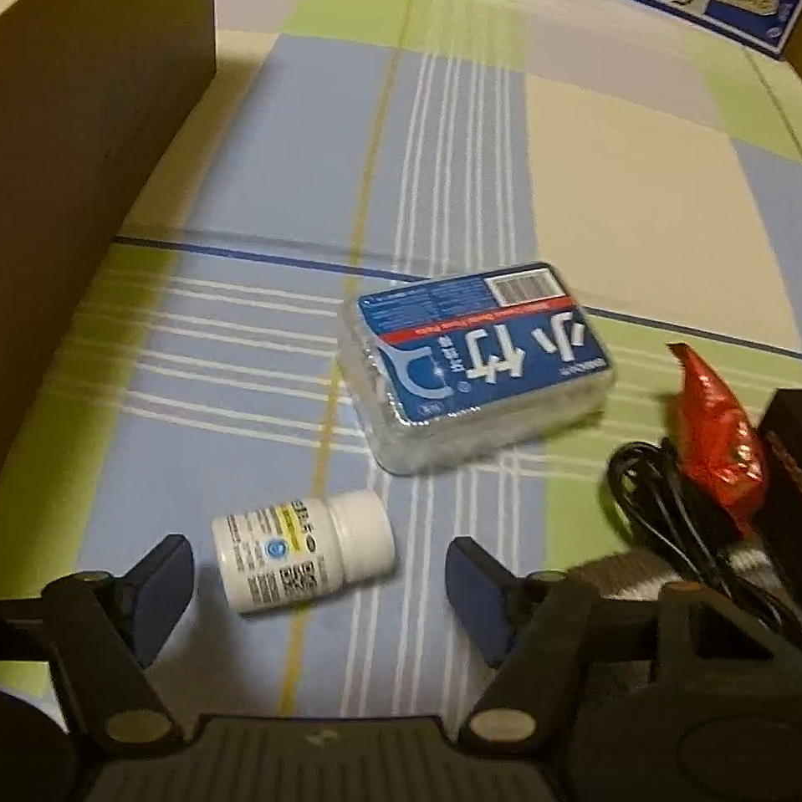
(1) Taking horizontal pixel position as a number rising toward the right, does the white pill bottle located at (302, 551) score higher than the blue label located at (475, 366)?
Solution: no
(2) Suppose the robot spins its wrist half a turn around the camera's viewing axis. Would the blue label located at (475, 366) then appear left or right of the white pill bottle located at (302, 551)?
Solution: left
